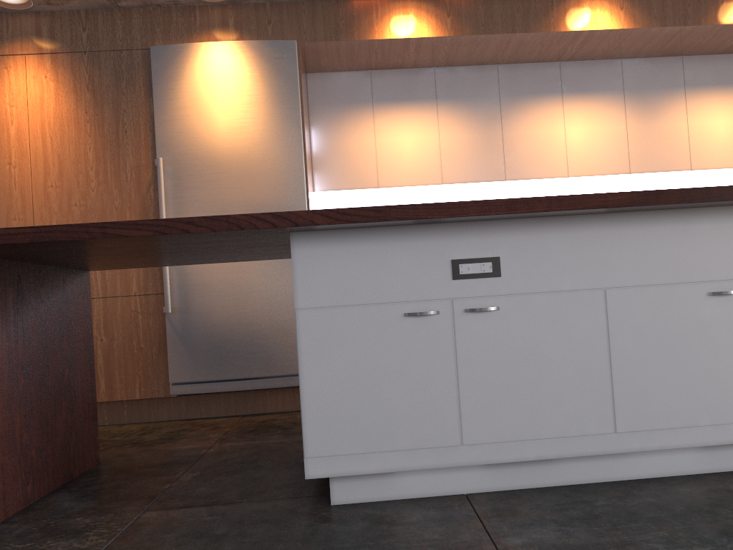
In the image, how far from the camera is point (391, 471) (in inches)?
81.4

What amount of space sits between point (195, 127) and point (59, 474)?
92.3 inches

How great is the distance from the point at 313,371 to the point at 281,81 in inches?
106

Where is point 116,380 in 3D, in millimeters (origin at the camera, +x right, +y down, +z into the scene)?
(-1784, 590, 4080)

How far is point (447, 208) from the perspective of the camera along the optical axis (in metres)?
1.98

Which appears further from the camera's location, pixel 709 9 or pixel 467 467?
pixel 709 9

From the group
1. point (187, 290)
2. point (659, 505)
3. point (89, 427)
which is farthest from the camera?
point (187, 290)

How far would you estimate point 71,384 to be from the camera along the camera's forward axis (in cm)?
276

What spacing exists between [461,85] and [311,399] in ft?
11.3

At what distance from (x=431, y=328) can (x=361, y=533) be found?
2.19ft

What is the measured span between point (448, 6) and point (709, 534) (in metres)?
3.69

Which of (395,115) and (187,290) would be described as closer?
(187,290)

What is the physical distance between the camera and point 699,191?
2029 millimetres

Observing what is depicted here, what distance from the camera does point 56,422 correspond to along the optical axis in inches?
103

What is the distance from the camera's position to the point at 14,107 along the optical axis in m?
4.10

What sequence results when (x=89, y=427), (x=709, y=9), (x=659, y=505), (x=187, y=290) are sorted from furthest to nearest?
(x=709, y=9), (x=187, y=290), (x=89, y=427), (x=659, y=505)

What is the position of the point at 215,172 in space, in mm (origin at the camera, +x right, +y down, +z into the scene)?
(-1147, -747, 4089)

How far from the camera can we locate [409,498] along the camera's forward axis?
2.12 meters

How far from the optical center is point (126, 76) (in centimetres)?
414

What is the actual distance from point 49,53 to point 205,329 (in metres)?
2.07

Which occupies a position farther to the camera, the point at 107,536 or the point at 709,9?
the point at 709,9

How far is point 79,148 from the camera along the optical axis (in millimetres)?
4112

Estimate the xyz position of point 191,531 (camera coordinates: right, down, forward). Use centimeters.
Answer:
(-62, 74, 195)
